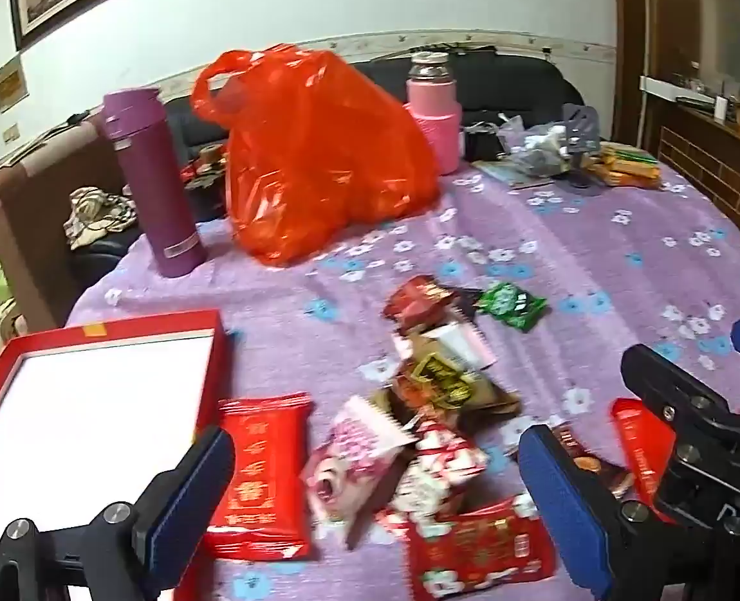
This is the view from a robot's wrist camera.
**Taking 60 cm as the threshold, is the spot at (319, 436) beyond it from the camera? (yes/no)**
No.

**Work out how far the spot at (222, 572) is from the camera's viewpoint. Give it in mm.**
172 mm.

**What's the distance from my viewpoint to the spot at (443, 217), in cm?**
43.6 cm.

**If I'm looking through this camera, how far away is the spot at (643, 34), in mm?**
976 mm.

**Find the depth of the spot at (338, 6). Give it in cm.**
132.8 cm.

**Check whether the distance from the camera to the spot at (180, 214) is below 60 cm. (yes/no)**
Yes.

